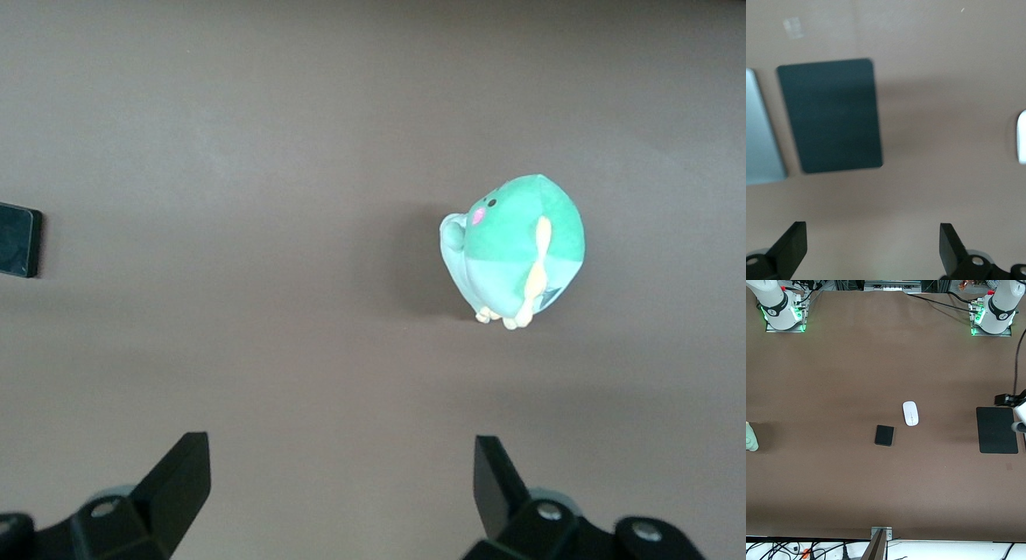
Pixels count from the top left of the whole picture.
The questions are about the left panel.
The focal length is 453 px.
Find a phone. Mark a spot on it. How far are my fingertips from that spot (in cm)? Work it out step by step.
Where the fingertips would meet: at (346, 446), depth ~ 16.4 cm
Phone: at (18, 239), depth ~ 54.7 cm
Forward = object depth - fingertip depth = 54.7 - 16.4 = 38.3 cm
Right of the fingertips ~ -42.7 cm
Down from the fingertips ~ -11.1 cm
Total distance = sqrt(forward**2 + right**2 + down**2) = sqrt(38.3**2 + (-42.7)**2 + (-11.1)**2) = 58.4 cm
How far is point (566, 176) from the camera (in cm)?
53.6
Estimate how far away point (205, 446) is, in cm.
15.5
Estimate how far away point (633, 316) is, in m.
0.555
